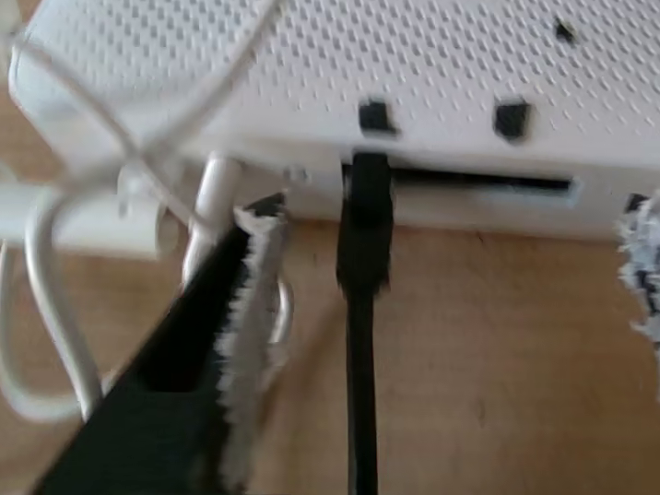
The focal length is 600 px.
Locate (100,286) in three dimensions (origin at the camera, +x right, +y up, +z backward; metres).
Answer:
(-0.055, -0.009, -0.155)

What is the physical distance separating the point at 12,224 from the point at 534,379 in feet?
0.400

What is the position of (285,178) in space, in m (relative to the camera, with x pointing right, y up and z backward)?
(-0.010, 0.017, -0.149)

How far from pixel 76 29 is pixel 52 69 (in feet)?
0.050

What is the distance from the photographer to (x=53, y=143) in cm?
15.2

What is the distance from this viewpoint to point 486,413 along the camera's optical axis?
0.416 ft

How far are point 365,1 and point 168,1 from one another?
50 mm

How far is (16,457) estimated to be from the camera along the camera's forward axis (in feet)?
0.449

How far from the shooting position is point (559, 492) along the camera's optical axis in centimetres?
11.8

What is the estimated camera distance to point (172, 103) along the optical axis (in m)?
0.141

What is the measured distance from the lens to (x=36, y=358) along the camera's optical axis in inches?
5.83

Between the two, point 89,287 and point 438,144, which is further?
point 89,287

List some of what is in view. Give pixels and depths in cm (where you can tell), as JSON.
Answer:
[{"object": "router", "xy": [462, 18], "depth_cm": 14.3}, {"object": "ethernet cable", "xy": [362, 333]}]

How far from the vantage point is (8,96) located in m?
0.188

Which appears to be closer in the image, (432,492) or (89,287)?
(432,492)

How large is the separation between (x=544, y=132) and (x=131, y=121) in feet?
0.306

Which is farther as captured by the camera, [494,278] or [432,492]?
[494,278]

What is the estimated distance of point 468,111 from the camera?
134 millimetres
